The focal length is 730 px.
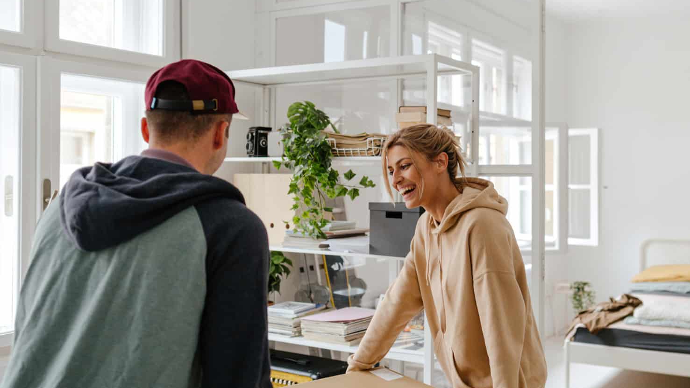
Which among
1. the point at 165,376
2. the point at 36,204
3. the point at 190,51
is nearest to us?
the point at 165,376

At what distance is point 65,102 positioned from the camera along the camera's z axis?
10.0 ft

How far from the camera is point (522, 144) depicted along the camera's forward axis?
3162mm

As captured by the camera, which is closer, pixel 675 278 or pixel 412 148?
pixel 412 148

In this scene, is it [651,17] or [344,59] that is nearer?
[344,59]

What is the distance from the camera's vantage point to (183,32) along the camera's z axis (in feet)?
11.5

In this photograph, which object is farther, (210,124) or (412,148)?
(412,148)

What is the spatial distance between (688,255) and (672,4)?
91.2 inches

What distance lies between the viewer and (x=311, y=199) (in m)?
3.18

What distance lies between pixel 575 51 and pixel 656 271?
2359mm

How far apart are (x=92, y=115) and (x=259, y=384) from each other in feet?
7.75

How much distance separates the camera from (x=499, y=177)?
3.25m

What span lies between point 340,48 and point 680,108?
448 cm

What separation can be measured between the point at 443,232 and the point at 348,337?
4.06ft

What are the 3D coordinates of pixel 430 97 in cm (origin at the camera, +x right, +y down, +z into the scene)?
(32, -36, 274)

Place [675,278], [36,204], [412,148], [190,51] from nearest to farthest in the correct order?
[412,148], [36,204], [190,51], [675,278]

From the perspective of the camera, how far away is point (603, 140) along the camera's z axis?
718 cm

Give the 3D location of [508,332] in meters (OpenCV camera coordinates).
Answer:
(0.39, 0.33, 1.72)

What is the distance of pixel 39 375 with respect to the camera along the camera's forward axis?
1.12 metres

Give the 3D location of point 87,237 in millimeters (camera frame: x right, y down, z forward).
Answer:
(-371, 63, 1078)

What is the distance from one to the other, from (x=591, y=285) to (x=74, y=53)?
5.66 metres

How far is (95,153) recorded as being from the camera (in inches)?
126

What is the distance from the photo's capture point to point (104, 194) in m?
1.09
